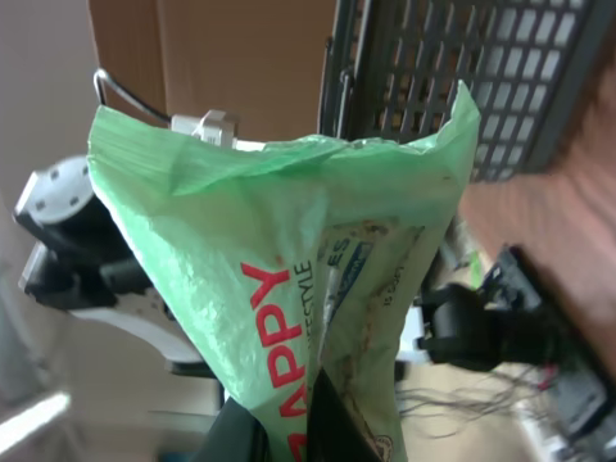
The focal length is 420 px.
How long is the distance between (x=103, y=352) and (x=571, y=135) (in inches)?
134.44

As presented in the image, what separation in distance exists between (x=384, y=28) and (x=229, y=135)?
226 millimetres

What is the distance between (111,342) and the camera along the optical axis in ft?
10.125

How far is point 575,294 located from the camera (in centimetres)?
48.2

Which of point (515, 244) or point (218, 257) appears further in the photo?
point (515, 244)

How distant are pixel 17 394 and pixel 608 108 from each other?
3.471 m

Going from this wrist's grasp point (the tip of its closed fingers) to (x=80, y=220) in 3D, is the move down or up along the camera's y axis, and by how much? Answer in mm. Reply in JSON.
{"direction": "up", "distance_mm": 42}

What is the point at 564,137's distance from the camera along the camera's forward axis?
0.521 meters

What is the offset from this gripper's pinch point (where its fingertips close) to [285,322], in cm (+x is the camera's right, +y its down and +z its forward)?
(0.1, -1.8, -2.1)

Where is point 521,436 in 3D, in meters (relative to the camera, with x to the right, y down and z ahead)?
(0.800, 0.773, 1.592)

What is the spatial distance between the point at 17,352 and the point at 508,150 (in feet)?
10.652

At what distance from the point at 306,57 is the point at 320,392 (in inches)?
35.45

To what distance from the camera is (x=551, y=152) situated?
21.11 inches

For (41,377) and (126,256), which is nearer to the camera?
(126,256)

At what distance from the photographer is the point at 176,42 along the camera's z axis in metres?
0.852

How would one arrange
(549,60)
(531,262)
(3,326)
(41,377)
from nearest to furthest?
(549,60)
(531,262)
(3,326)
(41,377)

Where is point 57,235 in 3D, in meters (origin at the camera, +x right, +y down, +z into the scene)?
(-0.165, 0.003, 0.264)

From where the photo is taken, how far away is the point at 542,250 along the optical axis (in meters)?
0.547

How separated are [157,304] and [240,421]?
38.6 cm

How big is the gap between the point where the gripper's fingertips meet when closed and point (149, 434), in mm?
4247

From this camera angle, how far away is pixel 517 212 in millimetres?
609

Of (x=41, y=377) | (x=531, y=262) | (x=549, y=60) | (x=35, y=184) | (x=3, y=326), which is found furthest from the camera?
(x=41, y=377)

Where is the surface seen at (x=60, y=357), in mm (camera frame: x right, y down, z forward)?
(-1930, 987, 3141)

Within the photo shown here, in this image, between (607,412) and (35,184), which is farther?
(607,412)

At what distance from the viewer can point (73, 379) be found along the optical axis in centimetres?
327.0

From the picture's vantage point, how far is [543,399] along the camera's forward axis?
1.571 ft

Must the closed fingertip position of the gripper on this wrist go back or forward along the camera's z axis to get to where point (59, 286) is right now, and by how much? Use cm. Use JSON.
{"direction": "forward", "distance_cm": 23.1}
